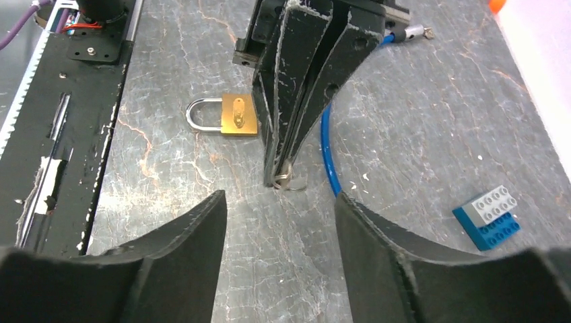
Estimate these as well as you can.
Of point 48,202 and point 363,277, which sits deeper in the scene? point 48,202
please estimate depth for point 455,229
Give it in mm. 405
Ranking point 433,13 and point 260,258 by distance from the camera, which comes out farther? point 433,13
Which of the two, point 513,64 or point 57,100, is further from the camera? point 513,64
